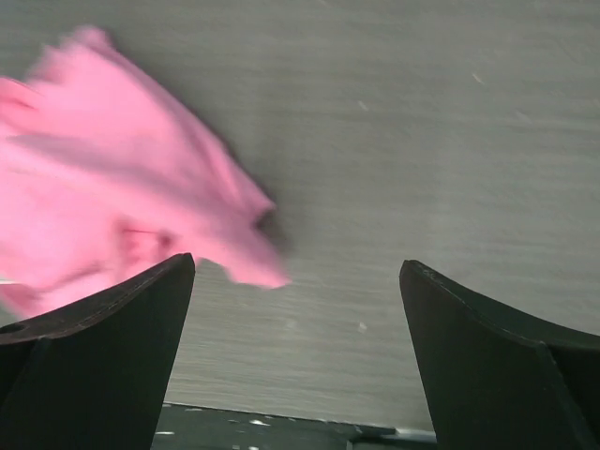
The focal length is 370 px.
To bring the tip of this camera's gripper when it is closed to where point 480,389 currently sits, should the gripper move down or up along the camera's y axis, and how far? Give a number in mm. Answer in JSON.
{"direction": "down", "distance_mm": 20}

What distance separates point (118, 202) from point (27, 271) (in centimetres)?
15.0

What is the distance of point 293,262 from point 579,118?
26.5 cm

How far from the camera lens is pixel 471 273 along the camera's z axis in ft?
1.045

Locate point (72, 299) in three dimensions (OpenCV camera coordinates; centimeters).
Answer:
(-21.1, 6.9, 33.5)

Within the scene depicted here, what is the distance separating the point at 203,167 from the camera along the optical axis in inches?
11.64

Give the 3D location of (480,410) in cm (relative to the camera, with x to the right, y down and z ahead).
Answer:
(4.1, 4.3, 8.4)

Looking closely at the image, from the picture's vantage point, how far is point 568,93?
0.295 m

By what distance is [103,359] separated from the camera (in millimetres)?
84

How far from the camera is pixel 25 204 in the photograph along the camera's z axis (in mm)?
331

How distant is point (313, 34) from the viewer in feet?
0.987

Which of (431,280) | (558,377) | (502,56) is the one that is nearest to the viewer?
(558,377)

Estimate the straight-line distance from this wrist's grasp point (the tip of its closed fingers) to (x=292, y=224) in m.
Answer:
0.173

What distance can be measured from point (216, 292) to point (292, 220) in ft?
0.318

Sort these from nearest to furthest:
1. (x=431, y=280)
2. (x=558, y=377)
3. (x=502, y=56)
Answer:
1. (x=558, y=377)
2. (x=431, y=280)
3. (x=502, y=56)

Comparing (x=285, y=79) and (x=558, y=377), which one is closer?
(x=558, y=377)

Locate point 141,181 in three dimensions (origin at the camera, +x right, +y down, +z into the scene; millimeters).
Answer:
(-122, -33, 279)

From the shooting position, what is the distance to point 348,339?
33.2 cm

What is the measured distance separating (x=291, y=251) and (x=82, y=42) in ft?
0.826

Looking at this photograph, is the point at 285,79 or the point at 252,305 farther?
the point at 252,305

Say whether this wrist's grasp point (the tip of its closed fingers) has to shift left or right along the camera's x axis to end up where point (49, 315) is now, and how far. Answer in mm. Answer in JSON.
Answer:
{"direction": "left", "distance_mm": 57}

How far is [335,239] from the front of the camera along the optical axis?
0.321m

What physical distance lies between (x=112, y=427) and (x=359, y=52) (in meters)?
0.300

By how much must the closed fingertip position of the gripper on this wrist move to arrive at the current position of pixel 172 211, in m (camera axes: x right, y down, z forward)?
(-0.095, -0.028, 0.129)

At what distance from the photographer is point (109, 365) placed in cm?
8.6

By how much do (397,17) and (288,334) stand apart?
28.6cm

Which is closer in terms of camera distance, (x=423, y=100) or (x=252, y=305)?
(x=423, y=100)
